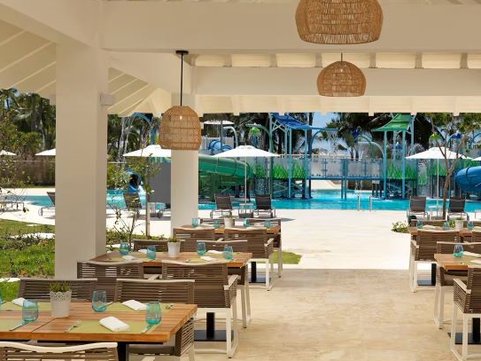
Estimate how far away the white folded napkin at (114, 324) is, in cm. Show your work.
Opposite edges: (102, 318), (125, 331)
Real size: about 15.6 cm
Apparent size = sqrt((125 - 102)^2 + (331 - 318)^2) = 26 px
Focal length: about 740 px
Depth = focal length * real size / apparent size = 740 * 15.6 / 26 = 444.0 cm
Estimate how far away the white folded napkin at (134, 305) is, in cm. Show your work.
Opposite edges: (123, 301), (144, 309)
Real size: about 15.4 cm
Apparent size = sqrt((144 - 123)^2 + (309 - 301)^2) = 22 px
Depth = focal length * real size / apparent size = 740 * 15.4 / 22 = 518.0 cm
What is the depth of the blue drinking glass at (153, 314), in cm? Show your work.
Opposite edges: (153, 301), (153, 325)
Real size: about 14.3 cm
Apparent size = 325 - 301 = 24 px
Depth = focal length * real size / apparent size = 740 * 14.3 / 24 = 440.9 cm
